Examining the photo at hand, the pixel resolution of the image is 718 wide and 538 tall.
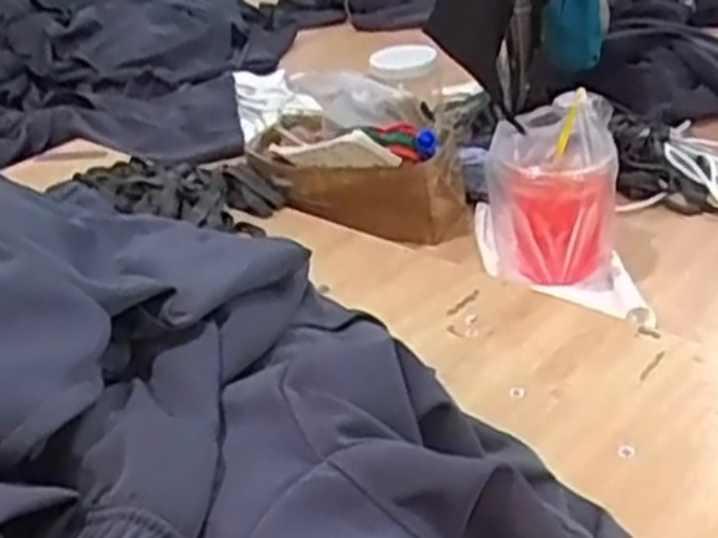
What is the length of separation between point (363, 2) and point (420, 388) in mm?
1474

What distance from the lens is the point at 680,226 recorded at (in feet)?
3.276

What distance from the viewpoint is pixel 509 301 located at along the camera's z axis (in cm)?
86.0

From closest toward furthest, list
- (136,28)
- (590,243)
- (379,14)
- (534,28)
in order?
1. (590,243)
2. (534,28)
3. (136,28)
4. (379,14)

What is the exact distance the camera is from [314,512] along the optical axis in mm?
367

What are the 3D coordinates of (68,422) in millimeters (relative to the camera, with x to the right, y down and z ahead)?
(-113, 60, 385)

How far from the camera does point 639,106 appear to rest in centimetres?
120.6

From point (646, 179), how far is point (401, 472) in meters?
0.774

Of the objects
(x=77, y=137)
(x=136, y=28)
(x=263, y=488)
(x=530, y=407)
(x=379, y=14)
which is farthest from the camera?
(x=379, y=14)

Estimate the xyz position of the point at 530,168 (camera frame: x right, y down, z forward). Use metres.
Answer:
(0.162, -0.095, 0.874)

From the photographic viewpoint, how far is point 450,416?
1.408ft

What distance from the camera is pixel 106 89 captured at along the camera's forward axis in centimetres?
139.9

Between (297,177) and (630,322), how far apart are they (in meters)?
0.409

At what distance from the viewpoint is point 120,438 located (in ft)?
1.259

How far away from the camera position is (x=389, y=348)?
436mm

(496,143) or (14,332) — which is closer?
(14,332)

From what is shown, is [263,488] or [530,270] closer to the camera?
[263,488]

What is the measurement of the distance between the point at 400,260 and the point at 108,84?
2.263 ft

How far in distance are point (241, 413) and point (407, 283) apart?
48.0 cm

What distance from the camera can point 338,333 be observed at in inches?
21.63

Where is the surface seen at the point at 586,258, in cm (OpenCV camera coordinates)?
(22.6, -1.0, 91.5)

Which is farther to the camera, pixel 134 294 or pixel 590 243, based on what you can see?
pixel 590 243

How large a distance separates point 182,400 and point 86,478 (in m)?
0.058
